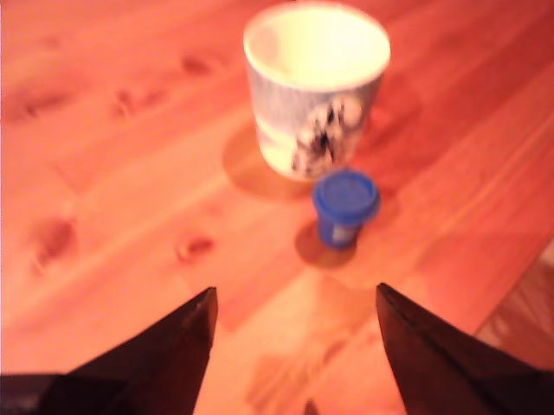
The small dark blue coffee capsule at [344, 207] appears at a camera distance of 0.204 m.
A grasp on the small dark blue coffee capsule at [344, 207] requires a jaw opening of about 0.034 m.
The depth at the coffee cup at [314, 88] is 0.201 m.
